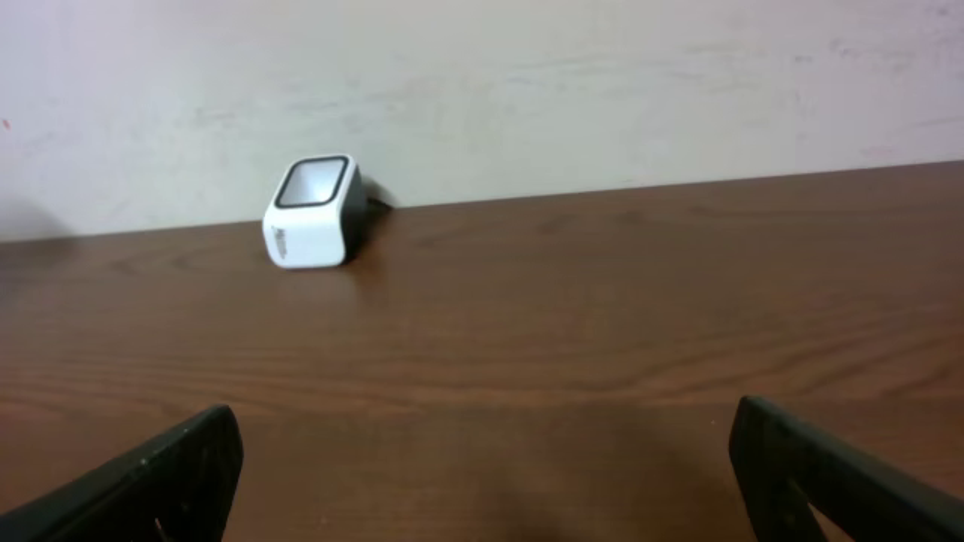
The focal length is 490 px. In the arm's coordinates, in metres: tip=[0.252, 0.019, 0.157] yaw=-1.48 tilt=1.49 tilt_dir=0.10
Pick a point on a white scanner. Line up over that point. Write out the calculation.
White scanner: pixel (314, 211)
Spot straight below the gripper: below the image
Error right in the image: about -0.179 m
Error up in the image: about 0.390 m
Image right, in the arm's axes = (cos(yaw), sin(yaw)) = (cos(-1.48), sin(-1.48)) = (0.091, -0.996)
Image up, in the arm's axes = (-sin(yaw), cos(yaw)) = (0.996, 0.091)
Move = error right * image right + error up * image up = -0.179 * (0.091, -0.996) + 0.390 * (0.996, 0.091) = (0.372, 0.214) m
Goal = tip + move = (0.252, 0.019) + (0.372, 0.214) = (0.624, 0.233) m
Length of the move = sqrt(0.372^2 + 0.214^2) = 0.429 m
Already lined up (within 0.02 m)? 0.429 >= 0.02, so no
